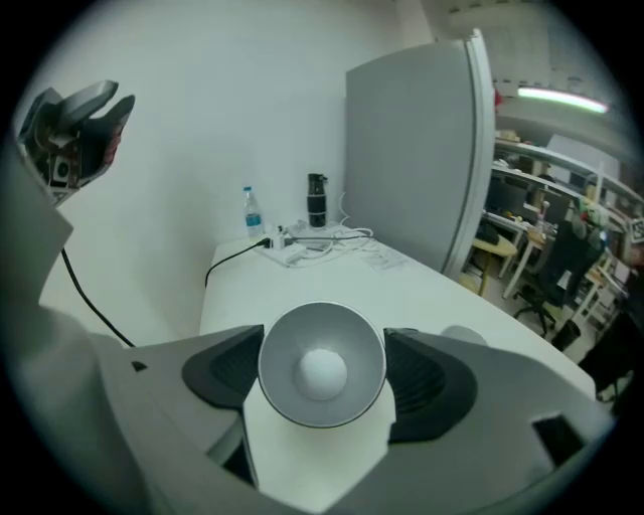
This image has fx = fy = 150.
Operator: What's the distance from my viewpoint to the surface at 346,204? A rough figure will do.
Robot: That's 74 centimeters.
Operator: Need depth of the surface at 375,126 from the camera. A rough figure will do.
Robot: Roughly 46 centimeters.
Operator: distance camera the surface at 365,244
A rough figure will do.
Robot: Around 56 centimeters.
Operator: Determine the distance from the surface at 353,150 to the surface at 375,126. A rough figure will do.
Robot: That's roughly 14 centimeters.
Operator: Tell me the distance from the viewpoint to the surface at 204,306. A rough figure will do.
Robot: It's 31 centimeters away.
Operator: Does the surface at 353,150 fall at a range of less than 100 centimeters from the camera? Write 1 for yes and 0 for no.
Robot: 1
